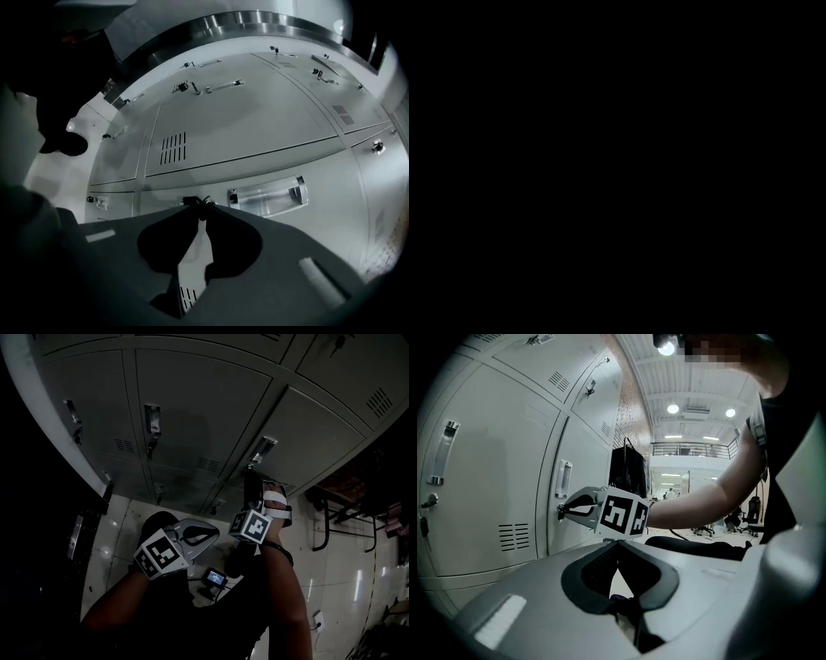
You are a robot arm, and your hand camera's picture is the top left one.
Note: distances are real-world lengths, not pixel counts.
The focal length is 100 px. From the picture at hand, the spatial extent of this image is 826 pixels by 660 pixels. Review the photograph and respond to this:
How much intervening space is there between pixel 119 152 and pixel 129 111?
272 mm

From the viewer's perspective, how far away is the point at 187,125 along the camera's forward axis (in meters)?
0.211

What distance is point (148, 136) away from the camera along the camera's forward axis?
0.790ft

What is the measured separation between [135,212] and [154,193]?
0.070 metres

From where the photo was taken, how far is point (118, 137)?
31.2 centimetres

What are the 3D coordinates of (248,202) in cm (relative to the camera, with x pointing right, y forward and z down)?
(6.4, 12.9, 6.0)

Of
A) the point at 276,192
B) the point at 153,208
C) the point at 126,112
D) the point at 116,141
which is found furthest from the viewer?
the point at 126,112

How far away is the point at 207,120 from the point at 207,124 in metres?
0.014

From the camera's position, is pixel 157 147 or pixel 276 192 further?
pixel 157 147

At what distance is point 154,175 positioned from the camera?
19.0 cm

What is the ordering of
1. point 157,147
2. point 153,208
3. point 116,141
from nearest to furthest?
point 153,208
point 157,147
point 116,141

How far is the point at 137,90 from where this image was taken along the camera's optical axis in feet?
1.544

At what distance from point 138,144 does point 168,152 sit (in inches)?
4.98

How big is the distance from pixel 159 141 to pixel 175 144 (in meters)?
0.053

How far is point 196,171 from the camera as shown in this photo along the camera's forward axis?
0.549 ft

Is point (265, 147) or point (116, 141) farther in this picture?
point (116, 141)

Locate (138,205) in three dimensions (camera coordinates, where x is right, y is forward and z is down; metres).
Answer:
(-0.143, 0.174, 0.096)

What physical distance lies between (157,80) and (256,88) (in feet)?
1.853

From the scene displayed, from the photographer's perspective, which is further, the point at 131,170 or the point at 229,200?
the point at 131,170

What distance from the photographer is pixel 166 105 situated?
27.6 cm

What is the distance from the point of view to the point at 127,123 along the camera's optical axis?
33.6cm

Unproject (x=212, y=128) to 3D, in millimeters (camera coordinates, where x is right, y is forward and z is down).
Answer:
(15, 189, -66)

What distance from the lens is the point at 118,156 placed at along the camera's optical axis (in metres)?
0.260
